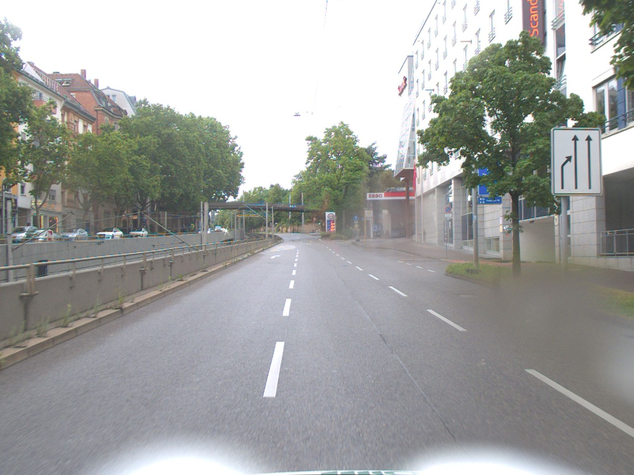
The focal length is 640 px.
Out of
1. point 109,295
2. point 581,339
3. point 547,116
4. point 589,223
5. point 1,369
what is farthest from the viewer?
point 589,223

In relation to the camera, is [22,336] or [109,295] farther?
[109,295]

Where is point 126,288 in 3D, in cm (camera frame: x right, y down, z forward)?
(-418, 107, 1420)

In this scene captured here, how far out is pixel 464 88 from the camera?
19458 mm

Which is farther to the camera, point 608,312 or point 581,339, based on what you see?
point 608,312

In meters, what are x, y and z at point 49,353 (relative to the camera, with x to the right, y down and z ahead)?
(-3.32, 1.38, 8.09)

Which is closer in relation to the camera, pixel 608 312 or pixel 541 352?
pixel 541 352

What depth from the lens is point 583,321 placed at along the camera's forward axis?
11.2 meters

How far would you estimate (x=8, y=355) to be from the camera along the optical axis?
23.7 feet

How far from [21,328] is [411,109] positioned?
201 ft

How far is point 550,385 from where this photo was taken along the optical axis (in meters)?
6.48

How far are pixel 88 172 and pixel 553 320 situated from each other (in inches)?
2848

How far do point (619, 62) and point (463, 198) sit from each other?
40.4 metres

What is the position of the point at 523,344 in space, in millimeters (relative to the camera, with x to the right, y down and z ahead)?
(2874, 1424, 8825)

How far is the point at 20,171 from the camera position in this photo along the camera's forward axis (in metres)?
64.3

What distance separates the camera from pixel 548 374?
6.87m

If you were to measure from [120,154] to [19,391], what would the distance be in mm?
75727

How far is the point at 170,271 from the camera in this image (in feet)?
61.8

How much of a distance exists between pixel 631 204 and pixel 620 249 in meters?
1.88

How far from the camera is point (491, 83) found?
19.1 meters

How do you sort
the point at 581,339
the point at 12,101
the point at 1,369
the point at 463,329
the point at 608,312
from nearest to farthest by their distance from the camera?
the point at 1,369 < the point at 581,339 < the point at 463,329 < the point at 608,312 < the point at 12,101

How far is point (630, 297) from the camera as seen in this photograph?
1372cm

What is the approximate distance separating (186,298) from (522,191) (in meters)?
11.7
